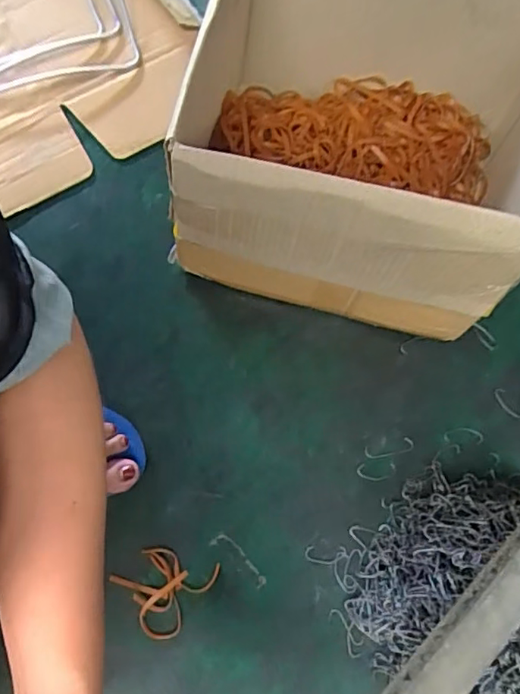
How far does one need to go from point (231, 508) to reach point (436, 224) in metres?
0.309

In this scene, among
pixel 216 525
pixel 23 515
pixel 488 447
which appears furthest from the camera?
pixel 488 447

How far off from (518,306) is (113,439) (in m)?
0.476

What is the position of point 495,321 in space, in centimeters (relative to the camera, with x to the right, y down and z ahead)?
(25.4, -2.3, 66.0)

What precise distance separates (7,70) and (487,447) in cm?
69.1

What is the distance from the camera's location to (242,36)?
619 mm

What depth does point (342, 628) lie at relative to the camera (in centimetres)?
51.1

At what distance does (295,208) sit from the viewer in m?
0.464

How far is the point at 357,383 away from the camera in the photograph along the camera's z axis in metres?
0.606

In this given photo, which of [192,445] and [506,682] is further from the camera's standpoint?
[192,445]

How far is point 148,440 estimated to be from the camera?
55.1 cm

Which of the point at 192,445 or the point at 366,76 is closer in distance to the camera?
the point at 192,445

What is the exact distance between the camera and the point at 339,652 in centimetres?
50.5

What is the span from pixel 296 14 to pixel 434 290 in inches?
12.77

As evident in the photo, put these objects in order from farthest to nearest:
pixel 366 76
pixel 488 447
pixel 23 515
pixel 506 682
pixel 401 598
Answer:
pixel 366 76 > pixel 488 447 > pixel 401 598 > pixel 506 682 > pixel 23 515

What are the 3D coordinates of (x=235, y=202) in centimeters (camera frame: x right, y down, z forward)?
(-2.3, -11.6, 47.1)

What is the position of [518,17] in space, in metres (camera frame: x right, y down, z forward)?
(0.241, -0.309, 0.608)

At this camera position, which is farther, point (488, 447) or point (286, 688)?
point (488, 447)

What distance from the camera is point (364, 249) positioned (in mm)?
495

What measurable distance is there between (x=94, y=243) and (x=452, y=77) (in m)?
0.429

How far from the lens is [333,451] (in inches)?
22.40

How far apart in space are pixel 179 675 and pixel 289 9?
0.659 meters

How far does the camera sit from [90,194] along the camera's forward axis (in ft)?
2.144
